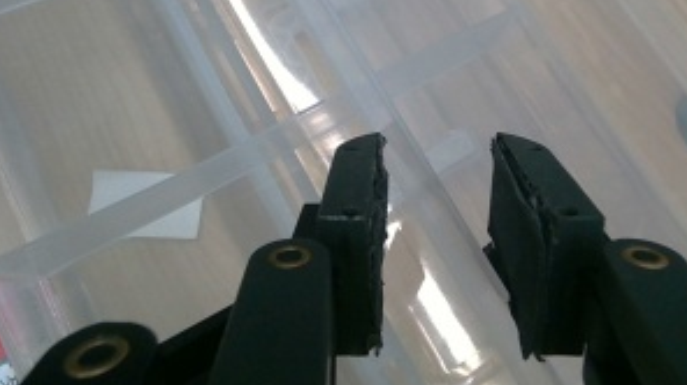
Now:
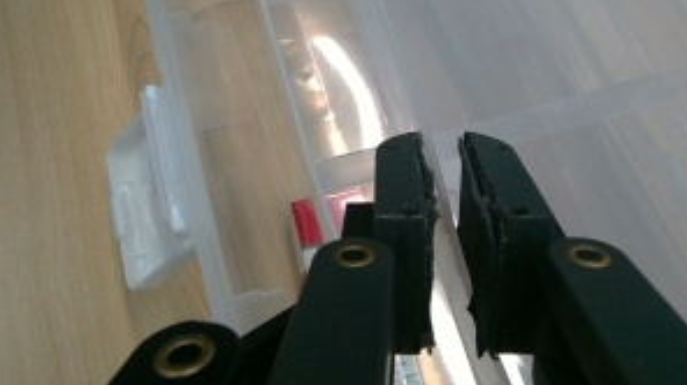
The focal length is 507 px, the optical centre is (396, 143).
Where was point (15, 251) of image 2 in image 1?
out of view
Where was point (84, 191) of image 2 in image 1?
out of view
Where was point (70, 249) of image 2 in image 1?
out of view
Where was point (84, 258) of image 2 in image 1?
out of view
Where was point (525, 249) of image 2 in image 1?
on the gripper
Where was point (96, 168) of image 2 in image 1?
out of view
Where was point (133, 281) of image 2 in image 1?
out of view
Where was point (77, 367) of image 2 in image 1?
out of view
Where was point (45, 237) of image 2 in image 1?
out of view
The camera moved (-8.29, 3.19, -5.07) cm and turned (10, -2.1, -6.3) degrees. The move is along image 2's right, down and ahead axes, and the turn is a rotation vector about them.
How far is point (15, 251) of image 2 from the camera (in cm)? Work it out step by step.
In image 1: out of view, so can't triangulate
Estimated depth: about 25.2 cm
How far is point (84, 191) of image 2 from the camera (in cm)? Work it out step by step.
In image 1: out of view, so can't triangulate
Estimated depth: about 27.1 cm
